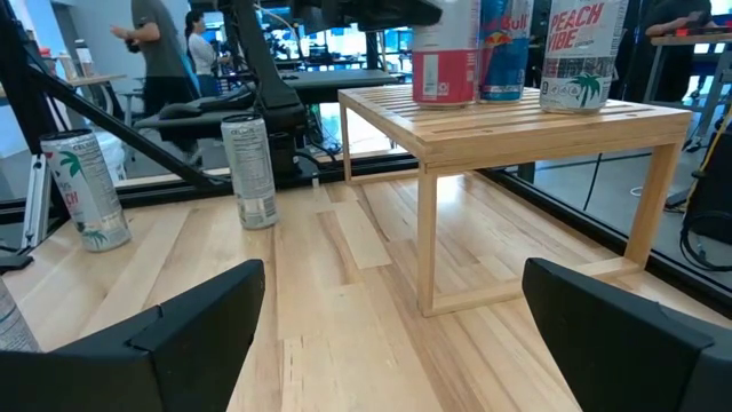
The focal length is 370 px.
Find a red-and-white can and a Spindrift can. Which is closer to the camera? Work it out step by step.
Red-and-white can: at (446, 40), depth: about 35.9 cm
Spindrift can: at (243, 126), depth: about 47.7 cm
Depths: 35.9 < 47.7
Answer: red-and-white can
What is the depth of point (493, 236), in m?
0.483
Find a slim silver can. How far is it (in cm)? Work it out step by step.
Position in the image: (72, 150)
Opposite edges: (64, 132), (111, 249)
Span in pixels = sqrt((111 - 64)^2 + (249 - 132)^2) = 126 px
True span: about 15.9 cm
Distance from the camera = focal length * true span / span in pixels = 370 * 15.9 / 126 = 46.7 cm
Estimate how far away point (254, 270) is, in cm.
9.9
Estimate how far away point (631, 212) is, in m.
2.337
